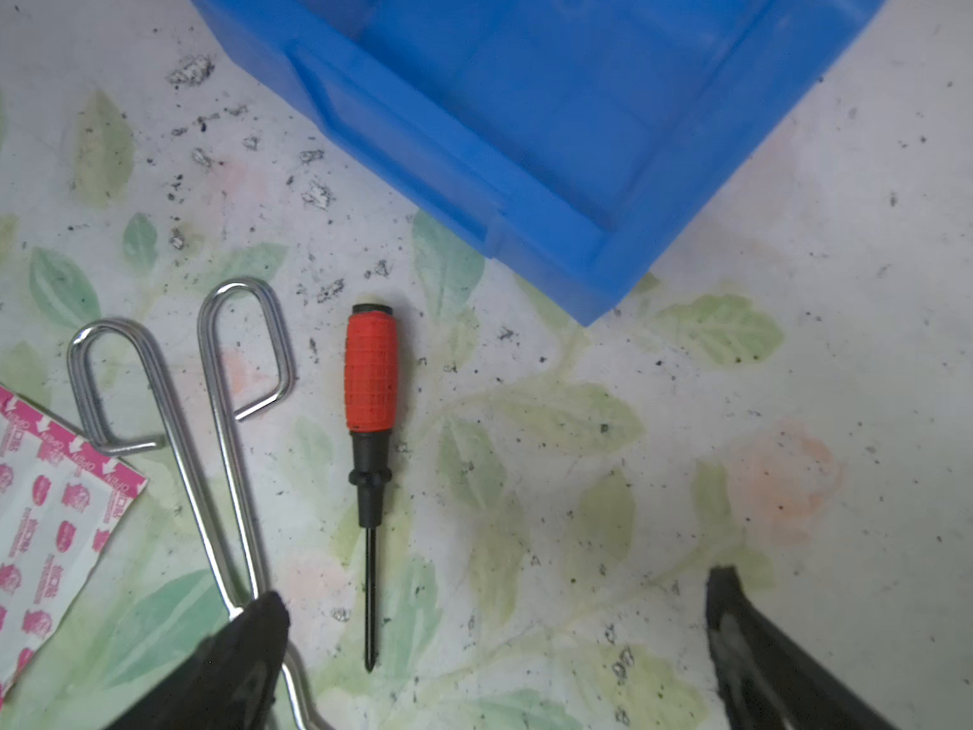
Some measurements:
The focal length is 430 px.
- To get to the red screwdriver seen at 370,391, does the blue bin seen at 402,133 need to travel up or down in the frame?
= down
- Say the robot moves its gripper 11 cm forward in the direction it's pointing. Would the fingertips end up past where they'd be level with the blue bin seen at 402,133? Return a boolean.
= True
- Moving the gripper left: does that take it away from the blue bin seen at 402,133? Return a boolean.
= False
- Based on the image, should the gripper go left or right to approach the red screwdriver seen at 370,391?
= left
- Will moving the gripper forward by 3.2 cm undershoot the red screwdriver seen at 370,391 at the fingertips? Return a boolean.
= True
